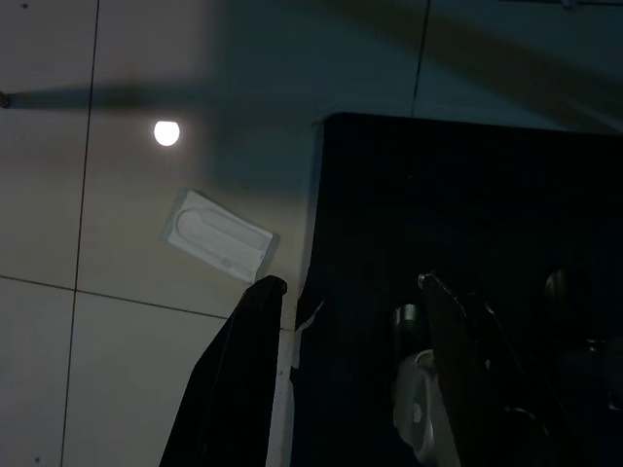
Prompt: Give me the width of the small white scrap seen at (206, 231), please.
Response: 9.9 cm

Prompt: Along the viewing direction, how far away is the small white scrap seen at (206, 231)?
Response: 70.7 cm

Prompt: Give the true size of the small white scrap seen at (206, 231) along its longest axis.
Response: 18.8 cm

